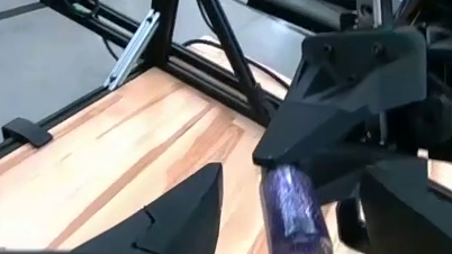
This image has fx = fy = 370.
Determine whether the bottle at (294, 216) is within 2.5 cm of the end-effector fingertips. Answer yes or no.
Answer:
Yes.
